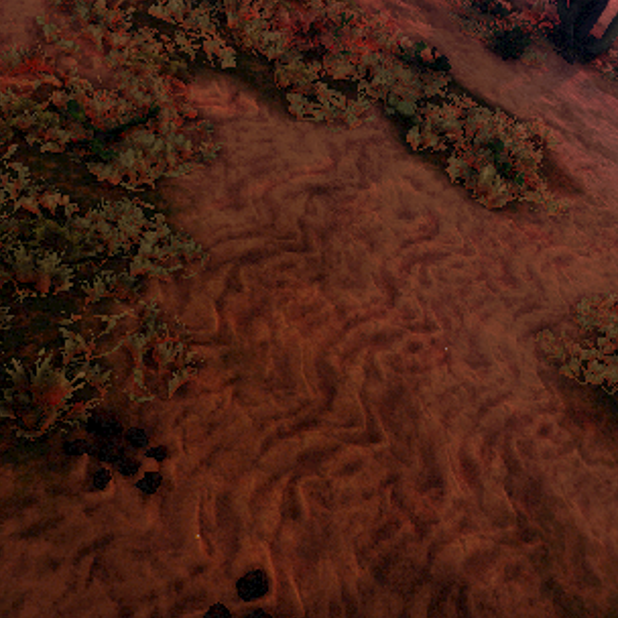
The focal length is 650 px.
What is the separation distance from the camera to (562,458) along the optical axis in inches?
224

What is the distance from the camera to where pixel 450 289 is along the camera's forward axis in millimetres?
6622

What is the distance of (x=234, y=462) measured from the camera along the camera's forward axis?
4.78 metres

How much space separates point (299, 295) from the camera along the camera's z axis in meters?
5.90

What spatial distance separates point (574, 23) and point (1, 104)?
469 inches

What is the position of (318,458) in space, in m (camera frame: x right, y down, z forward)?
(0.11, 1.06, 5.01)

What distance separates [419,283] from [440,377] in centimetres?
111

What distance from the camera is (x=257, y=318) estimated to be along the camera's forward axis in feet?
18.5

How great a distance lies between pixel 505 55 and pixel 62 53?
24.9 ft

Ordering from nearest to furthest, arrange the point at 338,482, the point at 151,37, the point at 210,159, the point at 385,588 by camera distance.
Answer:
the point at 385,588
the point at 338,482
the point at 210,159
the point at 151,37

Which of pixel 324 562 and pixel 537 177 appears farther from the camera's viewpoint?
pixel 537 177

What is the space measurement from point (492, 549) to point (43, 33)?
6636 mm

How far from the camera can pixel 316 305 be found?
233 inches

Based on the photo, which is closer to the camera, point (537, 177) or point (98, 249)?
point (98, 249)

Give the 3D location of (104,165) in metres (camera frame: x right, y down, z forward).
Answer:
(-1.77, -1.31, 6.05)

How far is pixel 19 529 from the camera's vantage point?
4165 millimetres

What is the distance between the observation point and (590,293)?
7399mm

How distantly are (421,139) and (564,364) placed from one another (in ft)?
11.4

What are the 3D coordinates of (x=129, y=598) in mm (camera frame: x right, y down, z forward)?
(-955, 1582, 4121)

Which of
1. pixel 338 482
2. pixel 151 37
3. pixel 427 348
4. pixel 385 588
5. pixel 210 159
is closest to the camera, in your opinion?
pixel 385 588

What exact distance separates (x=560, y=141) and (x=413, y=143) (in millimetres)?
3217

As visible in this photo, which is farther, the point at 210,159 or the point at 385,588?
the point at 210,159

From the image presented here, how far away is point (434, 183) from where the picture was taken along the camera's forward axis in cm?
775
